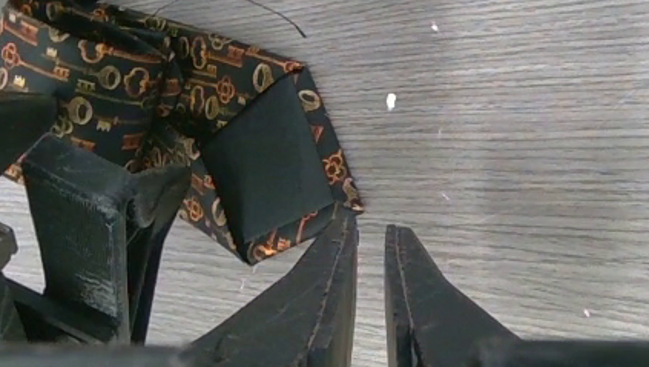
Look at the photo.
What's the distance to the point at (x=625, y=34) from the camera position?
A: 28 cm
B: 18 cm
B
Between the point at (x=545, y=320) and the point at (x=36, y=158), what's closest to the camera?
A: the point at (x=36, y=158)
B: the point at (x=545, y=320)
A
Which of the point at (x=303, y=169) and the point at (x=491, y=40) is the camera farther from?
A: the point at (x=303, y=169)
B: the point at (x=491, y=40)
A
How far back from the lens is the point at (x=376, y=52)?
A: 134 cm
B: 75 cm
C: 41 cm
D: 23 cm
D
Camera distance of the point at (x=17, y=71)?
A: 26 cm
B: 41 cm
A
